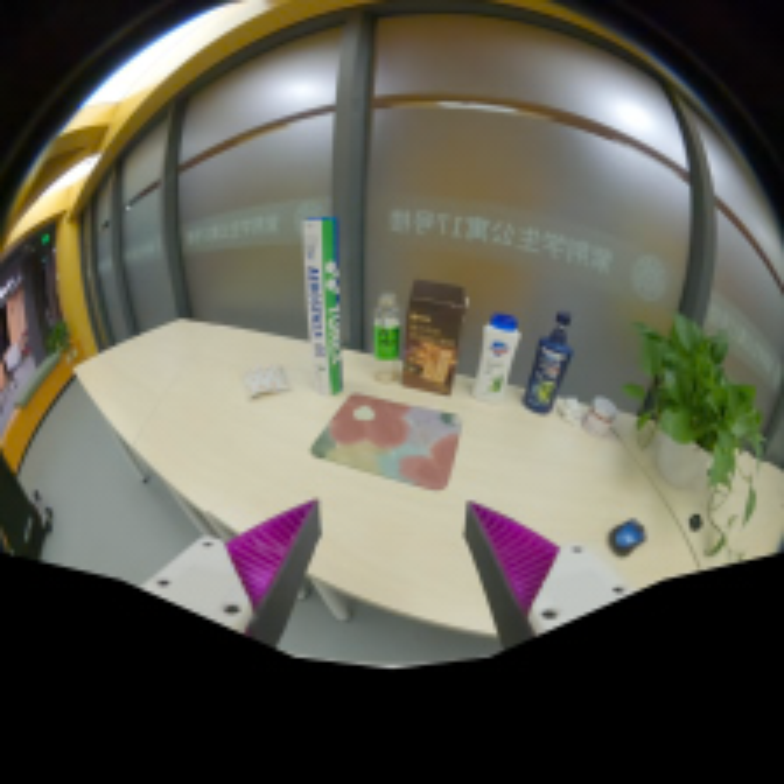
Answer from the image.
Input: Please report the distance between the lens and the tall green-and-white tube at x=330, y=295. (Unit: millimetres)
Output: 570mm
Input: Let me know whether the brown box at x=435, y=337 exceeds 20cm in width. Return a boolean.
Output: false
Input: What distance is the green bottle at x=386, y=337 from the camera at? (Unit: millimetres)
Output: 680mm
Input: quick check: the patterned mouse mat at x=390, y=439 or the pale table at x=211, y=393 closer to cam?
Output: the patterned mouse mat
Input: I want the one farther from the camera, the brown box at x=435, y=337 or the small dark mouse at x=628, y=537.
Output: the brown box
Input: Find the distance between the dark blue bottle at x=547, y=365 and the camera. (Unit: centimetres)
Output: 60cm
